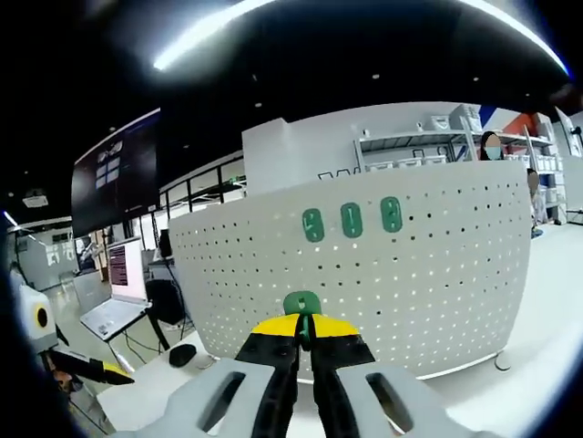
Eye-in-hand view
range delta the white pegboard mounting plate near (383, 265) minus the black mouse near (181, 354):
-13.1 cm.
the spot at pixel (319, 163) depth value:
269.9 cm.
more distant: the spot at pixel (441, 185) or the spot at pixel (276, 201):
The spot at pixel (276, 201).
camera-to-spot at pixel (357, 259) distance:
24.4 cm.
